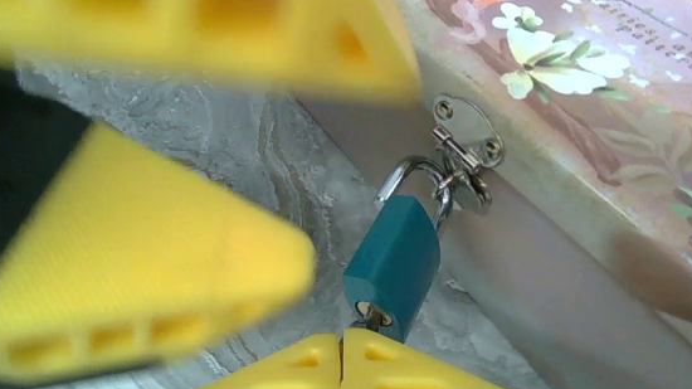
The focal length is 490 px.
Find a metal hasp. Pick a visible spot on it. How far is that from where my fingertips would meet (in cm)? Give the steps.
Where the fingertips would meet: pixel (340, 357), depth: about 9.3 cm
Metal hasp: pixel (468, 142), depth: about 12.2 cm
Ahead = object depth - fingertip depth = 12.2 - 9.3 = 2.9 cm
Right of the fingertips: about 3.2 cm
Down from the fingertips: about -4.3 cm
Straight-line distance = sqrt(ahead^2 + right^2 + down^2) = sqrt(2.9^2 + 3.2^2 + (-4.3)^2) = 6.1 cm
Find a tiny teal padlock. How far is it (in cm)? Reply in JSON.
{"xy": [390, 272], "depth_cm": 10.4}
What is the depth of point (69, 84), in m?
0.24
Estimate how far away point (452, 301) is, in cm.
17.1
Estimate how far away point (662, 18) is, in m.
0.12
